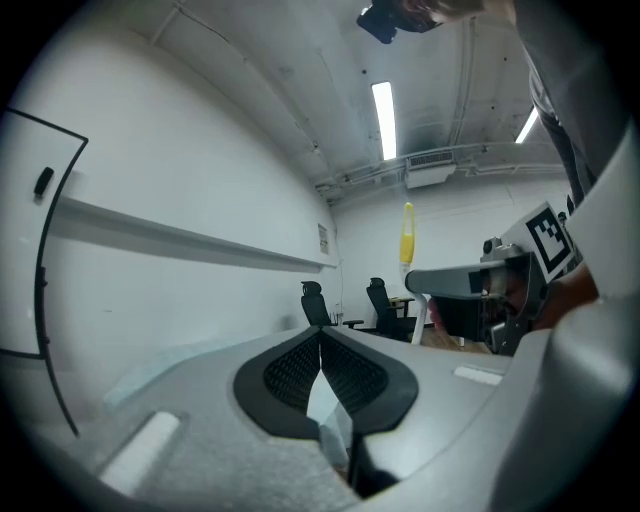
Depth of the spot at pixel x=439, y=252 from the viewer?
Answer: 2.657 m
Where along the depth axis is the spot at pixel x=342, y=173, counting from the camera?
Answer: 2.654 m
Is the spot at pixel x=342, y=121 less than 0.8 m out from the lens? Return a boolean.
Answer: False
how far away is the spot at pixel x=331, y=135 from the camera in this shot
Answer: 2.128 m
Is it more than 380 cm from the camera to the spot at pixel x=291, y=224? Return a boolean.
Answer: False
